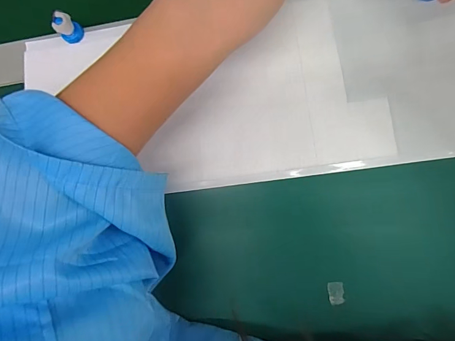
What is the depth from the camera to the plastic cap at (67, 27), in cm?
30.4
